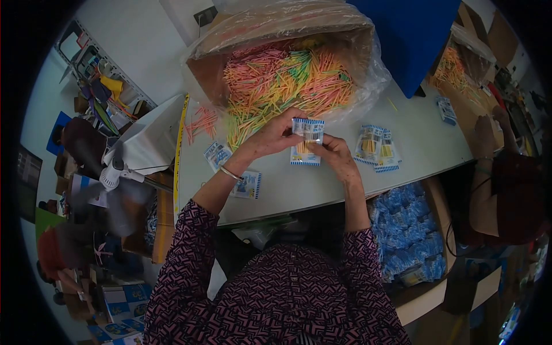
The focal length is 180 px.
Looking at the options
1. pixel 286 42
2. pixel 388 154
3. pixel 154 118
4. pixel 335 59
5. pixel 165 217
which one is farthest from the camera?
pixel 165 217

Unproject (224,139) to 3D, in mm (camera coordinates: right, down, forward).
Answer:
(-176, -112, 457)

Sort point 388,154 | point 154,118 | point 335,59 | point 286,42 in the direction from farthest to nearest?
point 154,118, point 286,42, point 335,59, point 388,154

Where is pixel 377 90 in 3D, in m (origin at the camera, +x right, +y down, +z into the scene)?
(0.233, -0.234, 0.375)

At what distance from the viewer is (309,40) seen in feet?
1.578

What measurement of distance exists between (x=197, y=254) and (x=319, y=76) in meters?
0.528

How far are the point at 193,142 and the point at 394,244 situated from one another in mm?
721

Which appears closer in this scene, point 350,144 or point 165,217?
point 350,144

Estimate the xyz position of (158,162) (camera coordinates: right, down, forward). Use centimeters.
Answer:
(-60.7, -8.0, 65.8)

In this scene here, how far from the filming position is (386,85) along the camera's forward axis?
1.171ft

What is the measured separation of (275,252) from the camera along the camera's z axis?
0.422m

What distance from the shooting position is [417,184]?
510mm

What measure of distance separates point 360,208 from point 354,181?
2.24 inches

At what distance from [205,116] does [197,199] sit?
350 millimetres

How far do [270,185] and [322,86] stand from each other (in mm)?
312

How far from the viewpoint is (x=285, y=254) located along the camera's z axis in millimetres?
415

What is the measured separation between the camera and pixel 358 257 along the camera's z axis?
317 millimetres

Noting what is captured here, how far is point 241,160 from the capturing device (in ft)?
0.993

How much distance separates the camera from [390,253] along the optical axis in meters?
0.456

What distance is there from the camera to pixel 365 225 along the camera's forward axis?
0.327m

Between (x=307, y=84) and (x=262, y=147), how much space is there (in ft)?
0.950

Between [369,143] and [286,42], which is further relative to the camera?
[286,42]
